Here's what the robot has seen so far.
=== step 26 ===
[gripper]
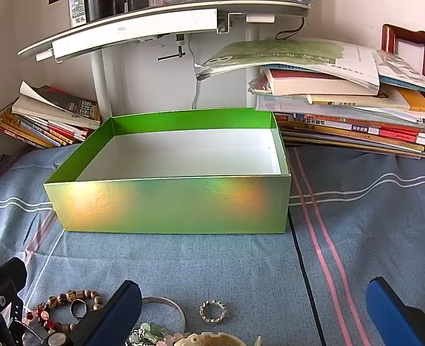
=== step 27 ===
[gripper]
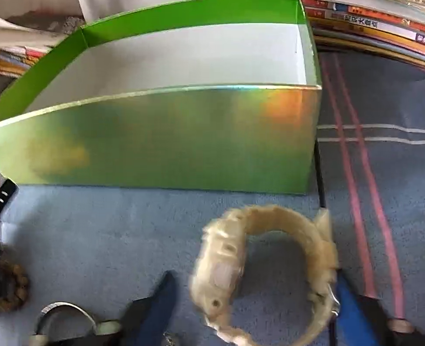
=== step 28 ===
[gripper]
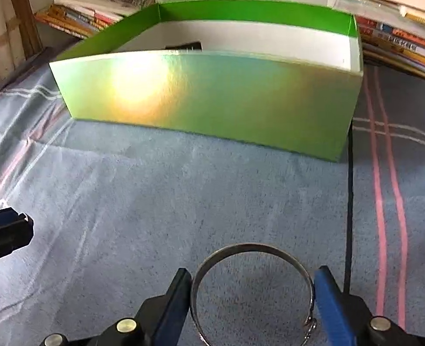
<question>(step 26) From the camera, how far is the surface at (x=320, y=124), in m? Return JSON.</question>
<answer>{"result_m": 0.421}</answer>
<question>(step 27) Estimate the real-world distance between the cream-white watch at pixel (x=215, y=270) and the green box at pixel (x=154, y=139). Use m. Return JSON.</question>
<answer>{"result_m": 0.075}</answer>
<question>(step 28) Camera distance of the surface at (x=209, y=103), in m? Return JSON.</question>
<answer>{"result_m": 0.188}</answer>
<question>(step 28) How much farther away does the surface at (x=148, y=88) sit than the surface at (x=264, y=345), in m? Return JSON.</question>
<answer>{"result_m": 0.092}</answer>
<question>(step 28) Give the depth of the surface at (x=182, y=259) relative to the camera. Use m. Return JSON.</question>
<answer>{"result_m": 0.145}</answer>
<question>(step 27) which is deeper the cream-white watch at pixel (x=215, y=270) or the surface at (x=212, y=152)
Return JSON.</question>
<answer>{"result": "surface at (x=212, y=152)"}</answer>
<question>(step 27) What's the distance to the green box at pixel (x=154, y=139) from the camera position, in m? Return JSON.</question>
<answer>{"result_m": 0.136}</answer>
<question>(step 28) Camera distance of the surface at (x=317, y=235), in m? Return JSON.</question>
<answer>{"result_m": 0.143}</answer>
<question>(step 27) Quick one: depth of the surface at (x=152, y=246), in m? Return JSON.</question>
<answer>{"result_m": 0.148}</answer>
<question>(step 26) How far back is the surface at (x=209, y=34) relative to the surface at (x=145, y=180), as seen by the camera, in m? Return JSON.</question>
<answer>{"result_m": 0.304}</answer>
